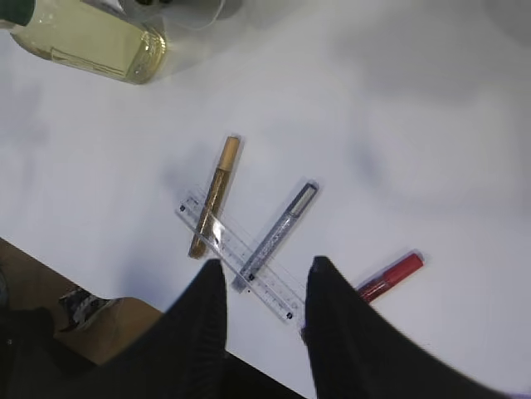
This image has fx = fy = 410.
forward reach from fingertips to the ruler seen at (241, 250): 9.6 inches
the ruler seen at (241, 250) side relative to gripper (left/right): left
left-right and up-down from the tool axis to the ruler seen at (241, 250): left 0.7 inches / down 6.1 inches
